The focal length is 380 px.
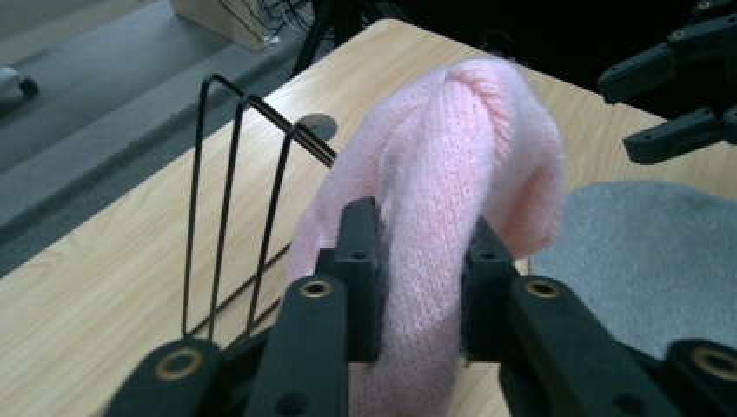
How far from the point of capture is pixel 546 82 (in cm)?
46.0

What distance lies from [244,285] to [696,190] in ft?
1.385

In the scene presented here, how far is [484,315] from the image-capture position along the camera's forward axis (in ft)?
0.261

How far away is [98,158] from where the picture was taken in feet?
3.836

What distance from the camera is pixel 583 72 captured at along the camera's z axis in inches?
46.56

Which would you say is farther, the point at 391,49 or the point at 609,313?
the point at 391,49

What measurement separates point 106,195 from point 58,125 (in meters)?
0.412

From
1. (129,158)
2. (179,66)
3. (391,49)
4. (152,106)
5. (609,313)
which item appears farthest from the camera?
(179,66)

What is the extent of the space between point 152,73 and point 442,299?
168.1 centimetres

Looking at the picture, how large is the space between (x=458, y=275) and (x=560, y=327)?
24 millimetres

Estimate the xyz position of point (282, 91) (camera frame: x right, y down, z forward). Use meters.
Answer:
(-0.102, -0.139, 0.450)

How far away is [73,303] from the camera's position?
29.5 centimetres

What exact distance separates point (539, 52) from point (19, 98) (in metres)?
1.813

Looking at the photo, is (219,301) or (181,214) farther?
(181,214)

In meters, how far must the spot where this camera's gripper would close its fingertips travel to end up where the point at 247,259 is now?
0.235

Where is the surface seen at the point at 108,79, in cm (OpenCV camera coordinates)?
(-97.9, -48.7, 141.0)

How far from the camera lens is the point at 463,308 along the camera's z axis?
0.081m

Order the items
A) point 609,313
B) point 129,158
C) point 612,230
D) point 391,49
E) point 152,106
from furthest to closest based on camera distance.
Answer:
point 152,106, point 129,158, point 391,49, point 612,230, point 609,313

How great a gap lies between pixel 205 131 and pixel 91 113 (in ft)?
1.409

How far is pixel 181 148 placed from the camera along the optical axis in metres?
1.197

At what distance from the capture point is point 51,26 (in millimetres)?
982

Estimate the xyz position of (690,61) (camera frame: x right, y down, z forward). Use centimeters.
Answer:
(19.5, -8.8, 22.6)

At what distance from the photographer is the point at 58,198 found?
108.1 centimetres

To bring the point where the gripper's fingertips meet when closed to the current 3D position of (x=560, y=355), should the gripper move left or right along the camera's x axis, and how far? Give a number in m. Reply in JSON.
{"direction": "right", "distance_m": 0.017}

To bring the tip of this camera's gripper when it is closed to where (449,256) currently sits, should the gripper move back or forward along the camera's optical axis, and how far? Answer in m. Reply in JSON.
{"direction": "back", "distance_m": 0.033}

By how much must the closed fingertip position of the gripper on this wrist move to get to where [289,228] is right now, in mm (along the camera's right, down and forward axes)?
(-80, 12, 221)

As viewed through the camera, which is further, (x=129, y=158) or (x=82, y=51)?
(x=82, y=51)
